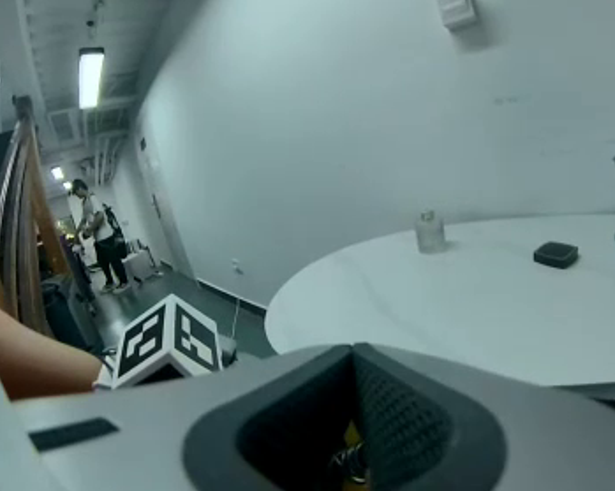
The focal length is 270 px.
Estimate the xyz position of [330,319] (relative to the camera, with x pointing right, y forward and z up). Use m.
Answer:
(0.038, 0.462, -0.131)

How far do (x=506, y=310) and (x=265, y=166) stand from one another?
1275 millimetres

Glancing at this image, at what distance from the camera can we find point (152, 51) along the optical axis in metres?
2.16

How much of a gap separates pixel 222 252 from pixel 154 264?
363.8 centimetres

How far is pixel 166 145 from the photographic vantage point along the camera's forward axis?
97.88 inches

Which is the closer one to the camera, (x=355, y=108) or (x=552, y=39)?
(x=552, y=39)

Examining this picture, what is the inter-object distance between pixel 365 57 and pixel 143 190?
4.34m

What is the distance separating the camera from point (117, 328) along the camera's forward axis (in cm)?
262.5

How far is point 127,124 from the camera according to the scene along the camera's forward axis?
12.343 feet

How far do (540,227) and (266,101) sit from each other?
48.13 inches

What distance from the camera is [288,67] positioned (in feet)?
3.28

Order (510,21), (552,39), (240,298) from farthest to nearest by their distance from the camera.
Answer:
1. (240,298)
2. (510,21)
3. (552,39)

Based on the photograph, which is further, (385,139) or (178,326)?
(385,139)

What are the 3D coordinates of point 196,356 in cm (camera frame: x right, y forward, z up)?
(-8.5, 19.3, -8.4)

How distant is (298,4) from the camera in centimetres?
83.0

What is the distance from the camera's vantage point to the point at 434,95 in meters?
0.65

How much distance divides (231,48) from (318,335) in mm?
1530

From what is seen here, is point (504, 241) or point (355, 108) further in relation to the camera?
point (355, 108)

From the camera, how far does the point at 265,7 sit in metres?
0.96

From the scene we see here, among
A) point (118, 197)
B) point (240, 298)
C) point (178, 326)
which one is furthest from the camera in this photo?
point (118, 197)

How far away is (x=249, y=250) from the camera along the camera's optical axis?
1.86m

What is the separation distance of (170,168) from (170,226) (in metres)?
0.98

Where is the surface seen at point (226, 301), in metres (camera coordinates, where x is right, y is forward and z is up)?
(-0.809, 2.644, -0.565)
